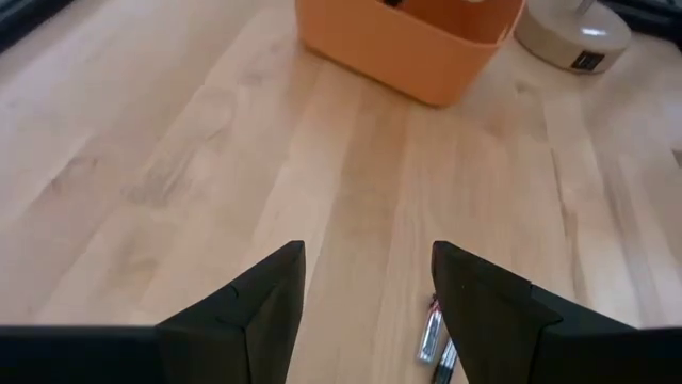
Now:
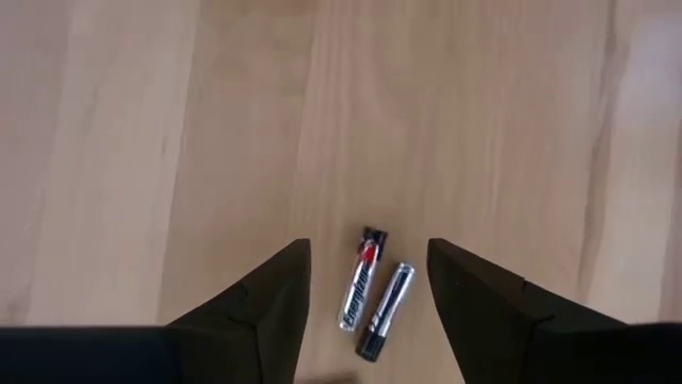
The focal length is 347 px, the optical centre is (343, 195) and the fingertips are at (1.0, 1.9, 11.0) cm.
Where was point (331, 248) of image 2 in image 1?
[411, 313]
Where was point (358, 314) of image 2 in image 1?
[433, 348]
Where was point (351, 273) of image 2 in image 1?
[425, 324]
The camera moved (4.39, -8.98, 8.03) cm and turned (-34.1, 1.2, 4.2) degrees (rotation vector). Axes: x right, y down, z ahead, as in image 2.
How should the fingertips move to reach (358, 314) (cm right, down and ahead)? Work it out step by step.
In image 1: (433, 348)
Lens distortion: small
With the camera's turn undone = (433, 348) rotated by (34.1, -1.2, -4.2) degrees = (422, 126)
Shift in y = 126 − 314 = -188 px
Pixels from centre = 126 − 195 = -69 px
Depth = (focal length × move down − pixels from centre × move ahead) / shift = (347 × (-8.98) − (-69) × 8.03) / (-188) = (-3116.06 − (-554.07)) / (-188) = -2561.99 / (-188) = 13.6 cm
Right of the camera = (x − centre x) × depth / focal length = (358 − 343) × 13.6 / 347 = 0.6 cm
Down from the camera = (y − centre y) × depth / focal length = (314 − 195) × 13.6 / 347 = 4.7 cm
From the fingertips = (right, down, depth) − fingertips = (0.6, 4.7, 13.6) − (1.0, 1.9, 11.0) = (-0.4, 2.8, 2.6) cm
If I closed now, would that point be between the fingertips? no
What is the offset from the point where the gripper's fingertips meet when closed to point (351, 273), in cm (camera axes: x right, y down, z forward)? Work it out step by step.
In image 1: (425, 324)
Lens distortion: small
With the camera's turn undone = (425, 324) rotated by (34.1, -1.2, -4.2) degrees = (416, 105)
Shift in y = 105 − 273 = -168 px
Pixels from centre = 105 − 195 = -90 px
Depth = (focal length × move down − pixels from centre × move ahead) / shift = (347 × (-8.98) − (-90) × 8.03) / (-168) = (-3116.06 − (-722.7)) / (-168) = -2393.36 / (-168) = 14.2 cm
Right of the camera = (x − centre x) × depth / focal length = (351 − 343) × 14.2 / 347 = 0.3 cm
Down from the camera = (y − centre y) × depth / focal length = (273 − 195) × 14.2 / 347 = 3.2 cm
From the fingertips = (right, down, depth) − fingertips = (0.3, 3.2, 14.2) − (1.0, 1.9, 11.0) = (-0.7, 1.3, 3.2) cm
If I closed now, would that point be between the fingertips? no
